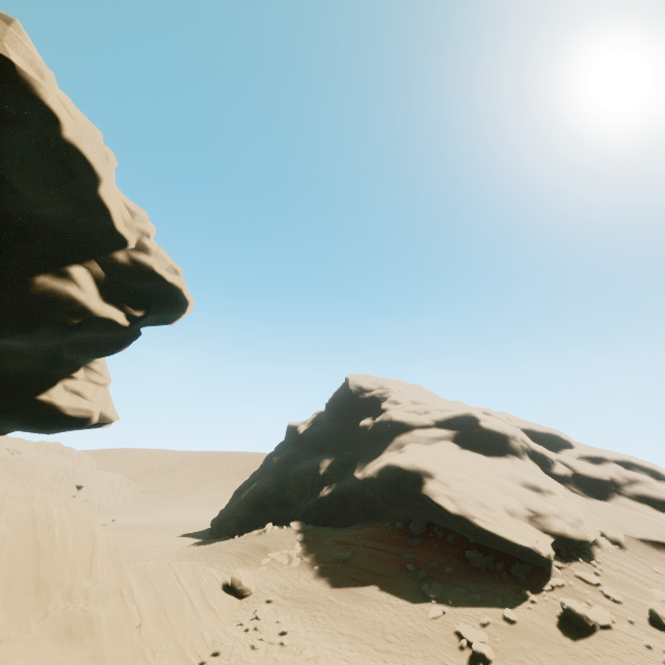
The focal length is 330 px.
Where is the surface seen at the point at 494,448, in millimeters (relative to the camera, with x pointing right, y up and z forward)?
(14882, -10671, 30625)

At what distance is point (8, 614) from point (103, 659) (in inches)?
116

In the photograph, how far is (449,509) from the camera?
22.2m

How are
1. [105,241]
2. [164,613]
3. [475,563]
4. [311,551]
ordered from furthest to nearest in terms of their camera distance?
1. [311,551]
2. [475,563]
3. [164,613]
4. [105,241]

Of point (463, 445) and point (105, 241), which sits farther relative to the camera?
point (463, 445)

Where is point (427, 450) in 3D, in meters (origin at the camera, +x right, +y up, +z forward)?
(8.55, -10.60, 29.89)

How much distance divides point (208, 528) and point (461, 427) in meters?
39.0

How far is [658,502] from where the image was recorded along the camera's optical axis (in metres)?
29.0

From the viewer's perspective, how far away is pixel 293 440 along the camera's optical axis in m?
52.6

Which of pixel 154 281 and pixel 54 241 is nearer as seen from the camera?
pixel 54 241

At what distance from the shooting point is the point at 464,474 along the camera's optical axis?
25.7m

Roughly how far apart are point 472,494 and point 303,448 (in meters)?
26.0

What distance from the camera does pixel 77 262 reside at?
26.2 ft

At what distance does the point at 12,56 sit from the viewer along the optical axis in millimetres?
5086

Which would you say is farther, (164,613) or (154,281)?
(164,613)

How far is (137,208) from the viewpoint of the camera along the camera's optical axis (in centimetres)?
862

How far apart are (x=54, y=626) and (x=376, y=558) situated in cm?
1847

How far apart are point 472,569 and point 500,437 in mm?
13815

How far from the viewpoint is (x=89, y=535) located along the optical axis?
1565 cm

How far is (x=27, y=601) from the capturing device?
10.3 meters

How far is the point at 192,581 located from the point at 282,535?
10818mm

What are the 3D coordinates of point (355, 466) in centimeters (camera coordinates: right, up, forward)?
(240, -1373, 3419)

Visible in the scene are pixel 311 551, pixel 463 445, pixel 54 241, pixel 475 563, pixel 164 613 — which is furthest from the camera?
pixel 463 445
